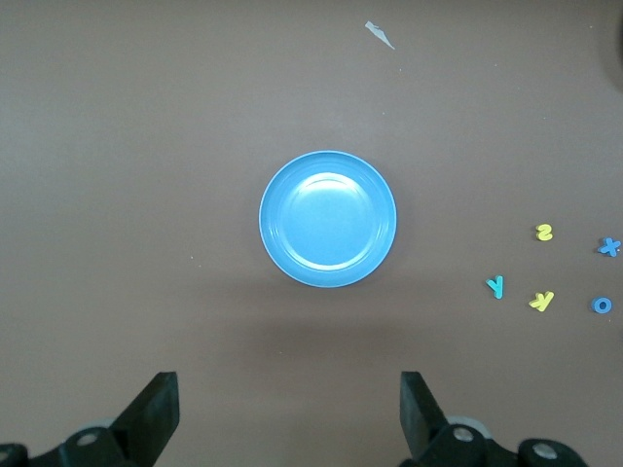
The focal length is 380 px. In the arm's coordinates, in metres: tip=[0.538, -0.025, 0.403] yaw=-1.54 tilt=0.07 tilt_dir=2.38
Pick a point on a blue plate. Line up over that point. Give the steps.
Blue plate: at (327, 208)
Going straight down, the gripper lands at: (321, 242)
Error right in the image ~ 0.010 m
Error up in the image ~ 0.051 m
Image right, in the arm's axes = (cos(yaw), sin(yaw)) = (cos(-1.54), sin(-1.54)) = (0.031, -1.000)
Image up, in the arm's axes = (-sin(yaw), cos(yaw)) = (1.000, 0.031)
Move = error right * image right + error up * image up = 0.010 * (0.031, -1.000) + 0.051 * (1.000, 0.031) = (0.051, -0.008) m
Goal = tip + move = (0.538, -0.025) + (0.051, -0.008) = (0.589, -0.033) m
Distance to move = sqrt(0.051**2 + (-0.008)**2) = 0.052 m
Already lined up (within 0.02 m)? 0.052 >= 0.02, so no
